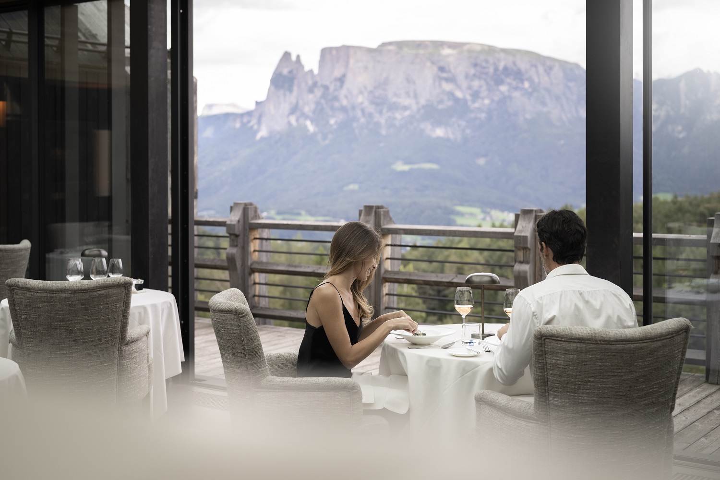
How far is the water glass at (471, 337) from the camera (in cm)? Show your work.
Edge pixels: (476, 322), (476, 352)
Physical size: about 12.4 cm
Size in the image = 352 - 322 = 30 px
Focal length: about 1000 px
Distance = focal length * physical size / size in the image = 1000 * 12.4 / 30 = 413.3 cm
